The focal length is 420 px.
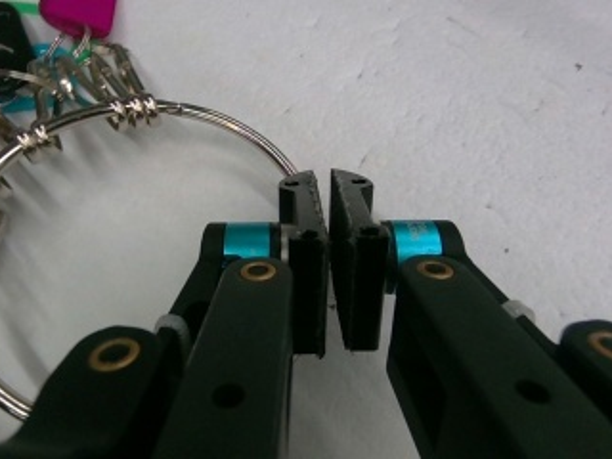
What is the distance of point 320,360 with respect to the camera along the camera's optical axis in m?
0.10

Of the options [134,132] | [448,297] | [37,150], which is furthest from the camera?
[134,132]

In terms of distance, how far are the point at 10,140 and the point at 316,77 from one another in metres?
0.09

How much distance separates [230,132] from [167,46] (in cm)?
4.4

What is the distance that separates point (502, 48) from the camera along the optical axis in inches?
5.66

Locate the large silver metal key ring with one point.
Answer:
(123, 109)

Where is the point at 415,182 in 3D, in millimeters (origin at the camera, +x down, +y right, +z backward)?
(-13, 31, -121)

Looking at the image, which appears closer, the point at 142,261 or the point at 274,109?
the point at 142,261

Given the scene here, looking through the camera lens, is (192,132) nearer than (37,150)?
No

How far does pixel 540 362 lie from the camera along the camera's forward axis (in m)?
0.05

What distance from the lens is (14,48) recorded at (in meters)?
0.12

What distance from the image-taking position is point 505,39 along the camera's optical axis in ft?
0.48

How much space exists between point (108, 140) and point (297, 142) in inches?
2.29

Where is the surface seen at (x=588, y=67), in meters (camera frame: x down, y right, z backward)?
(-0.054, 0.094, -0.141)

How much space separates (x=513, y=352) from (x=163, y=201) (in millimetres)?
95

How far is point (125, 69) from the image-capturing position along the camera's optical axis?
0.12 m

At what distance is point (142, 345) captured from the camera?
5.7 centimetres

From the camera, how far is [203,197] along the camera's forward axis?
0.387 ft
